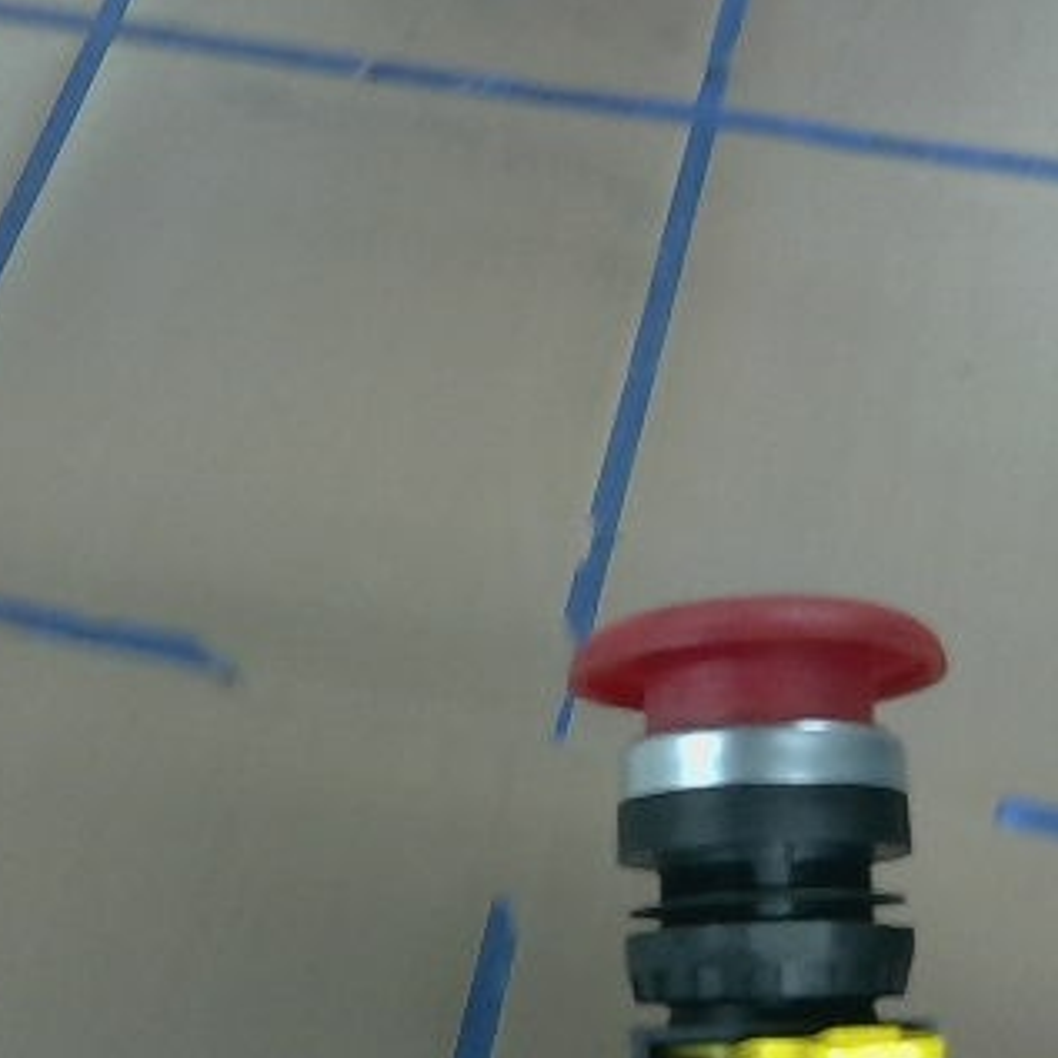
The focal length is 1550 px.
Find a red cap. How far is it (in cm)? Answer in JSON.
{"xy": [752, 659], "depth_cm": 14.6}
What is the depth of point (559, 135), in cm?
58.2
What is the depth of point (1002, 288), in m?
0.549
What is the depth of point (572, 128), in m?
0.582
